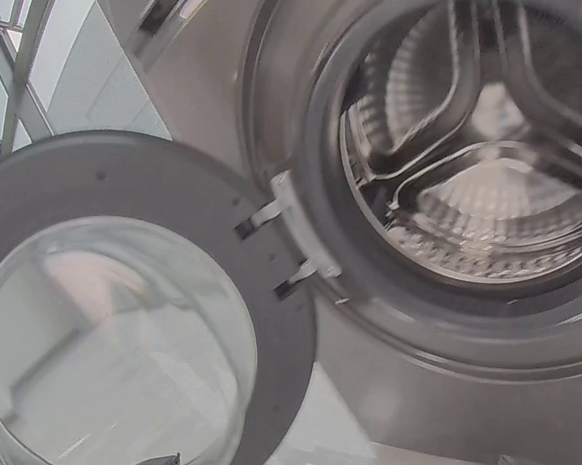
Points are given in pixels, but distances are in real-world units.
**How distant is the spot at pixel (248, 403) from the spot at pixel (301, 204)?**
231 mm

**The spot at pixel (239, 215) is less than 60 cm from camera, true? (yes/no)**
yes

